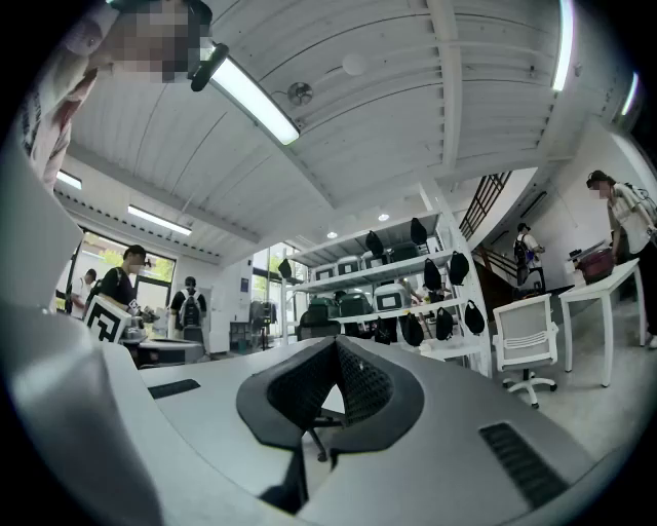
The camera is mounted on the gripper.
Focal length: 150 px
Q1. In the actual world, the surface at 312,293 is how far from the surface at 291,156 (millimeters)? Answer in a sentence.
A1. A string stretched from the surface at 312,293 to the surface at 291,156 would measure 1854 mm.

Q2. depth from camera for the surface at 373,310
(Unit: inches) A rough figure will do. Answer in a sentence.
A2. From the lens, the surface at 373,310 is about 63 in away.

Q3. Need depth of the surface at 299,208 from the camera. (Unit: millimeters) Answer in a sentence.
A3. The surface at 299,208 sits 2629 mm from the camera.

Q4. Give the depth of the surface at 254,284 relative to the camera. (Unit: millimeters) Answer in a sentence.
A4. The depth of the surface at 254,284 is 4716 mm.

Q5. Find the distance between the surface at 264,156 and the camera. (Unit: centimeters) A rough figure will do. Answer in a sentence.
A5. The surface at 264,156 sits 161 cm from the camera.

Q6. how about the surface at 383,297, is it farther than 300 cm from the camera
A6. No

